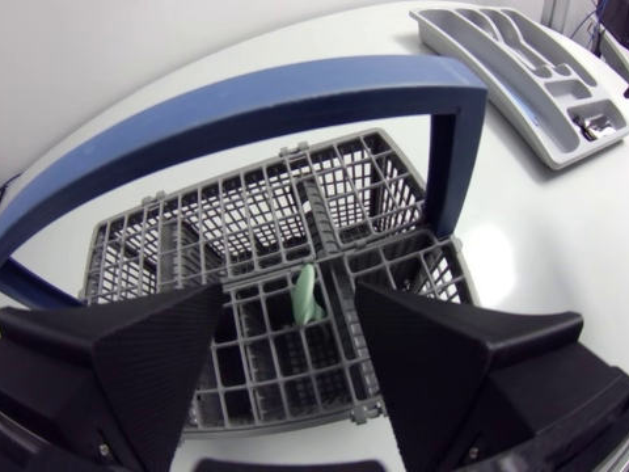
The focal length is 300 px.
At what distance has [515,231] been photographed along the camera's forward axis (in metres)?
0.251

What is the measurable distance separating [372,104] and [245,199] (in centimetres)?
11.5

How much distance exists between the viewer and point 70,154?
2.31 inches

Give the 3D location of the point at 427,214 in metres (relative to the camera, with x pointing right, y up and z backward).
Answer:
(0.054, 0.010, -0.134)

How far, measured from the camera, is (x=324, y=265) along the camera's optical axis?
14.0cm

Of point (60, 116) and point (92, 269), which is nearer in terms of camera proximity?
point (92, 269)

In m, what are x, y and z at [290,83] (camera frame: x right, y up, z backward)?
(-0.005, 0.033, -0.058)

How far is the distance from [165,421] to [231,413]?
64mm

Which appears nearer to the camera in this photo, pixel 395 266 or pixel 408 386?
pixel 408 386

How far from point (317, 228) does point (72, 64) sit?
0.637 m

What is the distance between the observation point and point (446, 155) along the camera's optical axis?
9.0 cm

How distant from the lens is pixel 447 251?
13.5 centimetres

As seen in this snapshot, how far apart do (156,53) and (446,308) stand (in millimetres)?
657

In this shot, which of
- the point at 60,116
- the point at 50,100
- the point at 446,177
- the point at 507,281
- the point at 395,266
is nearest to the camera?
the point at 446,177

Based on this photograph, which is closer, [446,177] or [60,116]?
[446,177]

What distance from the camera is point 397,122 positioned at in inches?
13.26

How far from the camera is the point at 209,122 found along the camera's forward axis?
0.055 m

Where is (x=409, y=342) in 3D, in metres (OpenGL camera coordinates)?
(0.026, -0.029, -0.075)

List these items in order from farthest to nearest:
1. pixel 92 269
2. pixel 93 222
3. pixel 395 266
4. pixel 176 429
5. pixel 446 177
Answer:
1. pixel 93 222
2. pixel 92 269
3. pixel 395 266
4. pixel 446 177
5. pixel 176 429

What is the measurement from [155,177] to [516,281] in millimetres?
445

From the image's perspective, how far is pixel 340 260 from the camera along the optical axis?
0.140m

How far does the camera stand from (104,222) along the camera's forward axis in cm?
17.4

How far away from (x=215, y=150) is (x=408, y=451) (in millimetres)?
99
